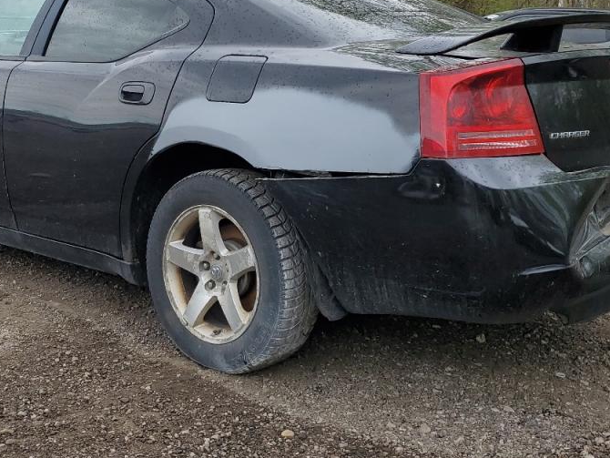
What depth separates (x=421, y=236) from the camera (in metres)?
2.66

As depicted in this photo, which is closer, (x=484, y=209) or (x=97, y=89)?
(x=484, y=209)

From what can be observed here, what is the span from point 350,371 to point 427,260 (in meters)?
0.76

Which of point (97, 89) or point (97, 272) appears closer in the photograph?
point (97, 89)

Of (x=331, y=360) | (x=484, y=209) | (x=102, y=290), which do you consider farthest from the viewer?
(x=102, y=290)

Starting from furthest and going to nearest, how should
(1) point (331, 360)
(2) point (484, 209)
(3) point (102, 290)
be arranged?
(3) point (102, 290)
(1) point (331, 360)
(2) point (484, 209)

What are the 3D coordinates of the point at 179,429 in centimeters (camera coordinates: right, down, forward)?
(-41, 65, 279)

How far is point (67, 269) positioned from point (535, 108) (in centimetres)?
276

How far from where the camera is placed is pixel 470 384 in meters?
3.19

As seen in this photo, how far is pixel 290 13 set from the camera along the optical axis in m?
3.16

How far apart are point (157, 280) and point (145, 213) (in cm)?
29

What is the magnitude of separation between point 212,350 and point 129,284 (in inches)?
46.9

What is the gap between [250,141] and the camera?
2925mm

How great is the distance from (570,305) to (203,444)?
1231 mm

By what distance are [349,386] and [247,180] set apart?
840 millimetres

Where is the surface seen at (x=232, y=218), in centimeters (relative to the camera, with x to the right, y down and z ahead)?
(-26, -4, 303)

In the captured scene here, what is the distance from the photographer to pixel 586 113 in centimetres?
283

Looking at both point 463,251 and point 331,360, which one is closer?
point 463,251

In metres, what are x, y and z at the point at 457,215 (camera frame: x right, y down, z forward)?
(0.45, -0.04, 2.58)

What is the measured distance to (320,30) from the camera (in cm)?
306

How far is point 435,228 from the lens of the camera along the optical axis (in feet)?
8.62

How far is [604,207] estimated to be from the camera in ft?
9.45

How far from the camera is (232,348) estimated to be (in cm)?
313
